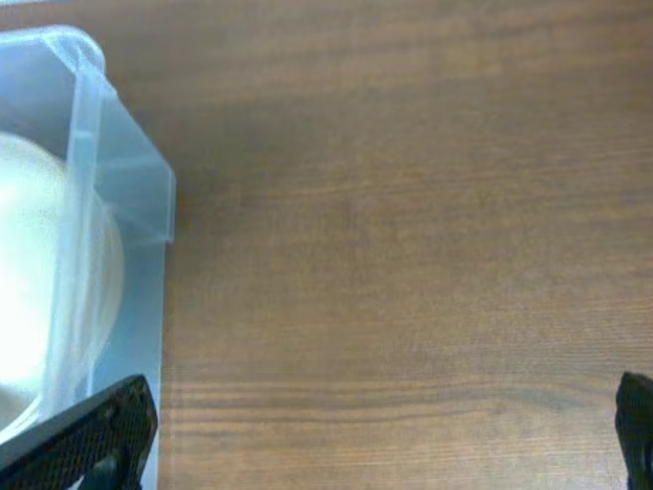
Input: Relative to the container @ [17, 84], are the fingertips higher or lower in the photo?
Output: Lower
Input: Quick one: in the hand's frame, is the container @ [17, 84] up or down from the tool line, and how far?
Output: 35 mm up
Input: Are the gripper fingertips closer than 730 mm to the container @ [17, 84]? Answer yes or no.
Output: Yes
